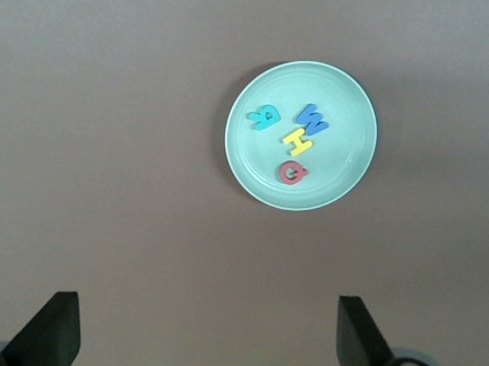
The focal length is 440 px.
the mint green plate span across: 199 millimetres
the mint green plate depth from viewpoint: 604 millimetres
